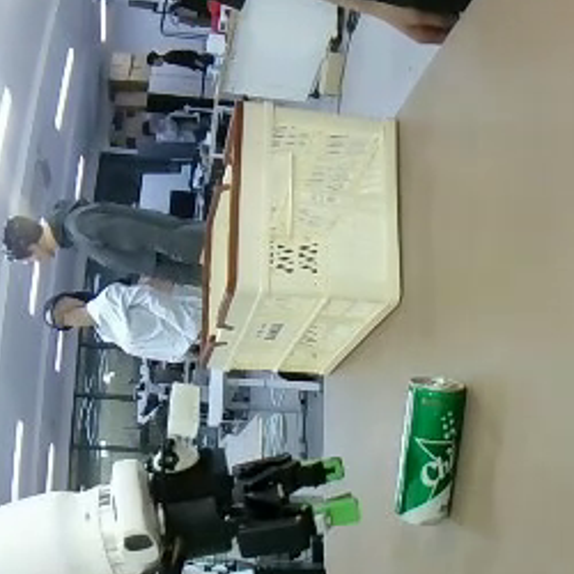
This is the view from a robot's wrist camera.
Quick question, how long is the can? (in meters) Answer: about 0.145 meters
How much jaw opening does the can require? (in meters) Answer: about 0.052 meters
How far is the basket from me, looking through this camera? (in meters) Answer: about 0.941 meters
